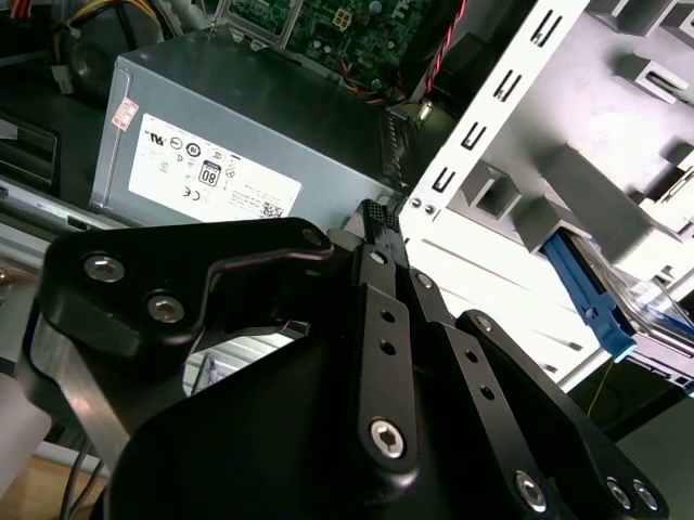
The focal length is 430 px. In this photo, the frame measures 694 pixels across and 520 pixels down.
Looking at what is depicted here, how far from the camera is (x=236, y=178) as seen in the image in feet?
0.68

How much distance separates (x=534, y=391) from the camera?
100 millimetres

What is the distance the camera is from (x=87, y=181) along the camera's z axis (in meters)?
0.25

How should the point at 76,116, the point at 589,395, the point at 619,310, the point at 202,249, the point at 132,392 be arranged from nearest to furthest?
1. the point at 132,392
2. the point at 202,249
3. the point at 619,310
4. the point at 76,116
5. the point at 589,395

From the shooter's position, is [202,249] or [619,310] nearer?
[202,249]

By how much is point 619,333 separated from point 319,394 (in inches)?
9.53

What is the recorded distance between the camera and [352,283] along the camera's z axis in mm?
109

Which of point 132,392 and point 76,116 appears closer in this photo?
point 132,392

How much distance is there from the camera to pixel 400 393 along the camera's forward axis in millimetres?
74

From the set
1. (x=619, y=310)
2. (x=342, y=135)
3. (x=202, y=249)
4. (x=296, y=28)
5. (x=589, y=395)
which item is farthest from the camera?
(x=589, y=395)

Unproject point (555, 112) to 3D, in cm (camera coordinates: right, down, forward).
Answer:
(16.2, -11.3, 32.9)

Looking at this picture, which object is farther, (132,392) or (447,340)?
(447,340)

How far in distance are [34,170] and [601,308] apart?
13.14 inches

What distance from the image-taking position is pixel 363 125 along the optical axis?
26.5cm

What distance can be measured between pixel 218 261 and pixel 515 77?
0.444ft

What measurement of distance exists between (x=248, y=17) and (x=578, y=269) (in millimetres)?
289

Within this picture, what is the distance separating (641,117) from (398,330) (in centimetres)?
34.2

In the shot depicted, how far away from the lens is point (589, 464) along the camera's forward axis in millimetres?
82

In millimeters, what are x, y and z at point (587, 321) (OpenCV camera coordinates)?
(159, 42, 280)

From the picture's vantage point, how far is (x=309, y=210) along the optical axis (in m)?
0.21

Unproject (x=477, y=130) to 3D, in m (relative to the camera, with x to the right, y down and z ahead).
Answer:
(0.054, -0.052, 0.173)

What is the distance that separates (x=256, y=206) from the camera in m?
0.21

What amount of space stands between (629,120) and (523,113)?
3.24 inches
